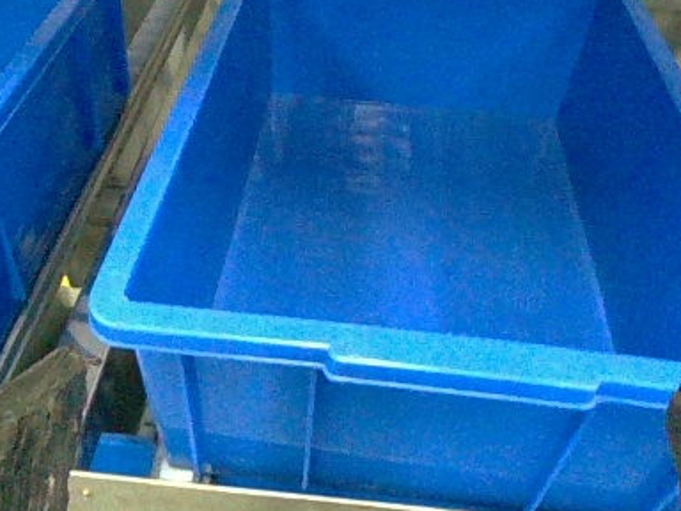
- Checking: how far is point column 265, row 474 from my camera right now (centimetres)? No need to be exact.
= 45
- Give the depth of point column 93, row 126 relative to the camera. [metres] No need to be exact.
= 0.61
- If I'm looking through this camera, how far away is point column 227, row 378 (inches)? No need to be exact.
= 15
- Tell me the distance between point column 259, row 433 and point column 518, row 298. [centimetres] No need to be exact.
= 27
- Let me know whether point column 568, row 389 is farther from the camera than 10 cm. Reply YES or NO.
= YES.
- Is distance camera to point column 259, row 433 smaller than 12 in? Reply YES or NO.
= NO.
